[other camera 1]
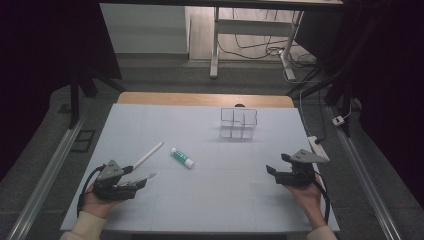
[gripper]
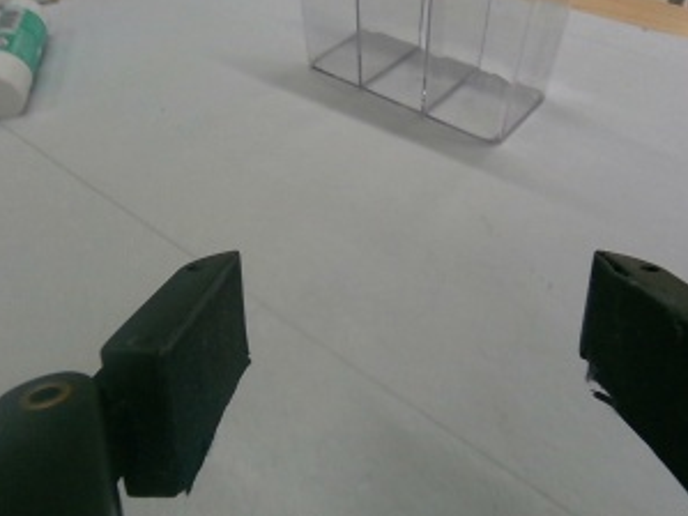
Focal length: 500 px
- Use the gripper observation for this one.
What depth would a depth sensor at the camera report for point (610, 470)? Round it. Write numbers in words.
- Fourteen centimetres
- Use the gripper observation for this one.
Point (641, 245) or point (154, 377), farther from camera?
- Point (641, 245)
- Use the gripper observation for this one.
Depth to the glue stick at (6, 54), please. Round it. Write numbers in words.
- Twenty-eight centimetres
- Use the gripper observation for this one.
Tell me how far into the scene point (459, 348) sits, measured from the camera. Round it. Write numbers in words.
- Seventeen centimetres
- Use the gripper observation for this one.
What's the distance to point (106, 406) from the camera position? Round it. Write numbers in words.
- Seven centimetres
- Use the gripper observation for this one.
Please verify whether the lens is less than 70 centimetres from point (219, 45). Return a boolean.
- True
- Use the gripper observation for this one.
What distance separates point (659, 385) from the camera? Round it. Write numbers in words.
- Eight centimetres
